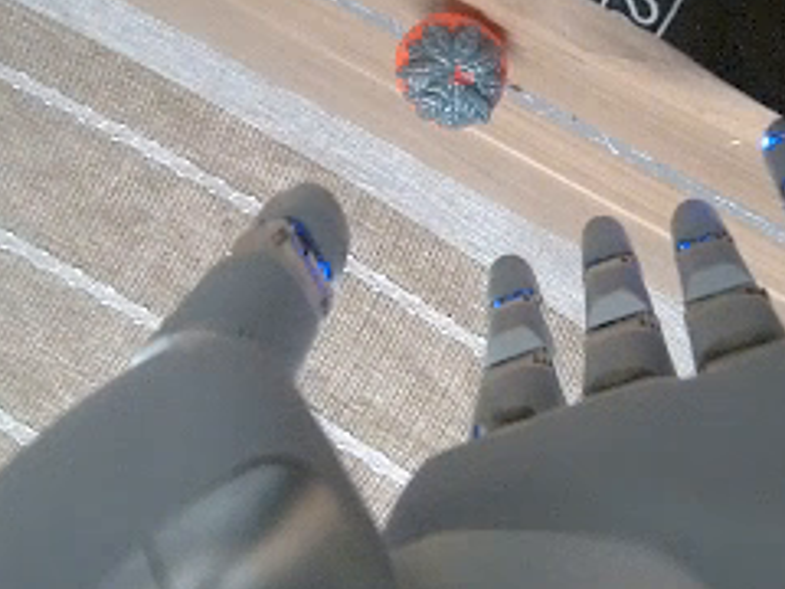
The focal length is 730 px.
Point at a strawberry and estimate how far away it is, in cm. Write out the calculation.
Pixel: (453, 67)
Endpoints: (397, 63), (508, 63)
Apparent size = 508 − 397 = 111 px
True size ≈ 4.1 cm
Depth = focal length × true size / apparent size = 730 × 4.1 / 111 = 27.0 cm
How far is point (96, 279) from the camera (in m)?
0.552
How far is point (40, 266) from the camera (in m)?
0.553
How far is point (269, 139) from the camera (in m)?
0.577
